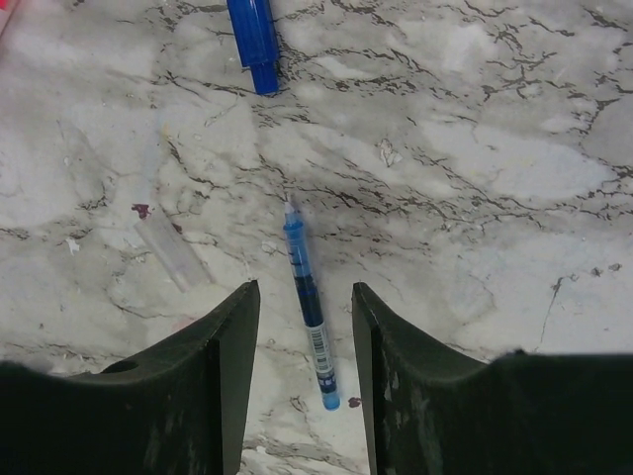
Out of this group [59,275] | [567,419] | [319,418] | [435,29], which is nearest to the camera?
[567,419]

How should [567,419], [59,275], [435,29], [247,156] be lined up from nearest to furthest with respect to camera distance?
[567,419], [435,29], [247,156], [59,275]

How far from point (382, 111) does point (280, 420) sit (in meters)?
0.185

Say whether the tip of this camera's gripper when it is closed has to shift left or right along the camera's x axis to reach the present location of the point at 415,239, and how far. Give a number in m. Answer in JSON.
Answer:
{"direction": "right", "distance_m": 0.049}

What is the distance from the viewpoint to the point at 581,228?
162 mm

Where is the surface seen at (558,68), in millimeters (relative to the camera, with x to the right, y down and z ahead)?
(86, -62, 138)

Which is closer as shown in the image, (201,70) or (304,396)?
(201,70)

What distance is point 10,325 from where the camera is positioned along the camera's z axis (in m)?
0.223

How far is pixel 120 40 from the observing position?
149 mm

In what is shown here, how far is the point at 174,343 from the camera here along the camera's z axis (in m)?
0.088

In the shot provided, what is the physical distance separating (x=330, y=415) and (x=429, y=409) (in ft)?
0.645

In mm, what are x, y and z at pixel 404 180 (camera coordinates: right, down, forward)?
(35, -25, 162)

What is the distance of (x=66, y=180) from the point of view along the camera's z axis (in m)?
0.178

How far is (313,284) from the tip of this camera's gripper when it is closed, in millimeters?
31

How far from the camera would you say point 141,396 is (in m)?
0.052

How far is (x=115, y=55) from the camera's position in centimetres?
15.2

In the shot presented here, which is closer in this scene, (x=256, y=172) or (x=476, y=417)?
(x=476, y=417)

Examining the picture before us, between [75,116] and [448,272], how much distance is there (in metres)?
0.178

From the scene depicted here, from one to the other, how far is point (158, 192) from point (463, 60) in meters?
0.138

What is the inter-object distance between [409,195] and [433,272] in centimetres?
3.9

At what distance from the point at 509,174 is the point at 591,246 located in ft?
0.166

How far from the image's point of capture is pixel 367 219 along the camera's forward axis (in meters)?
0.171

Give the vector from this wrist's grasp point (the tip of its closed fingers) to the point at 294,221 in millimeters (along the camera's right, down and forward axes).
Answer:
(-5, -28, 19)

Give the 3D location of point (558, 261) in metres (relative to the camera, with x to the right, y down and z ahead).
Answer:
(0.105, 0.009, 0.170)

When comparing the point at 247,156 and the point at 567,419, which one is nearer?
the point at 567,419

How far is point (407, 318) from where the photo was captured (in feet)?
0.626

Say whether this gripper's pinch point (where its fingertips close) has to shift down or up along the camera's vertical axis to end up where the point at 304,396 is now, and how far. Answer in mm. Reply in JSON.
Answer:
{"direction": "down", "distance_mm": 70}
